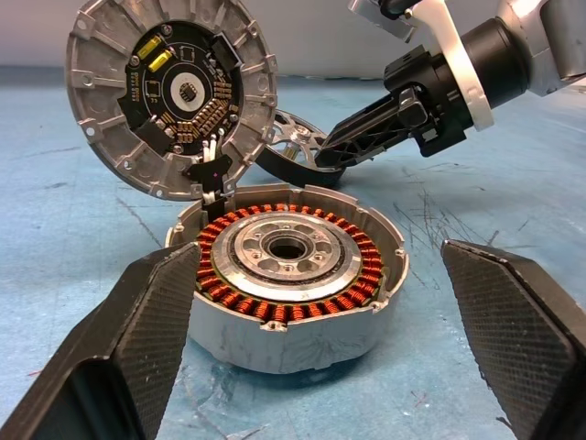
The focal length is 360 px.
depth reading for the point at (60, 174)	24.2 centimetres
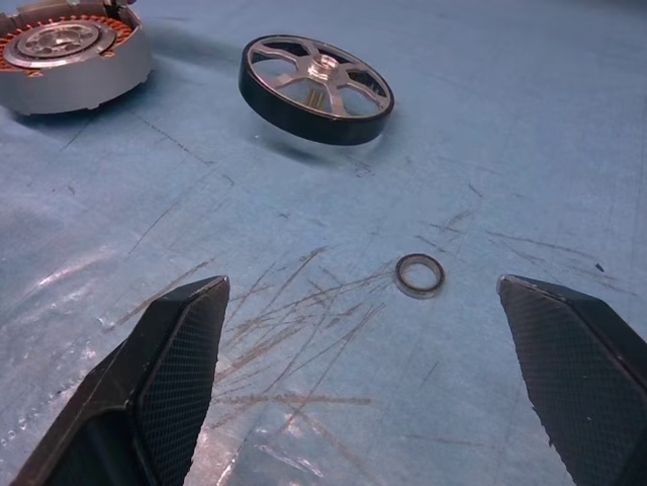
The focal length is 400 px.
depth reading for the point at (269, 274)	16.6 centimetres
